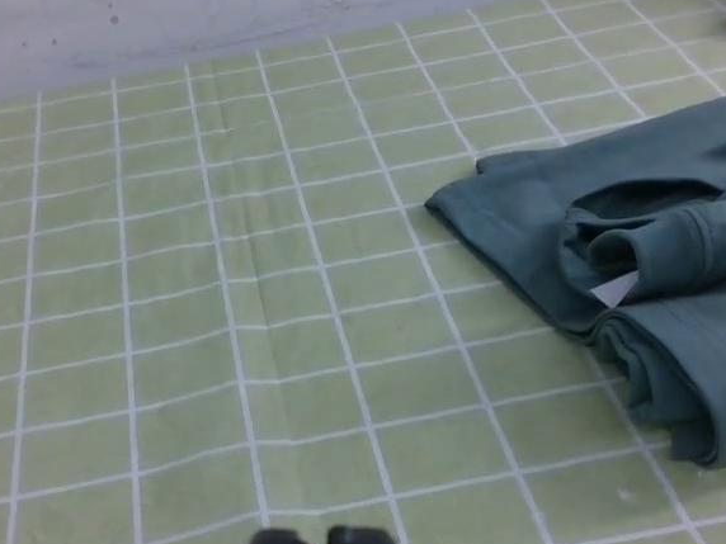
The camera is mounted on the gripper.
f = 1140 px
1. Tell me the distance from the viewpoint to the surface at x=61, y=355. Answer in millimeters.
505mm
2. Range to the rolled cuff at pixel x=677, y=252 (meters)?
0.438m
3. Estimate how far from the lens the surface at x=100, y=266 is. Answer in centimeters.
55.9cm
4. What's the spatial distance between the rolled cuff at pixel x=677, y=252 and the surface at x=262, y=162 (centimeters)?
26.2cm
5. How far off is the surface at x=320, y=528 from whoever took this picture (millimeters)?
407mm
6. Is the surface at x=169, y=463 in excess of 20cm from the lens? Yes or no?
yes
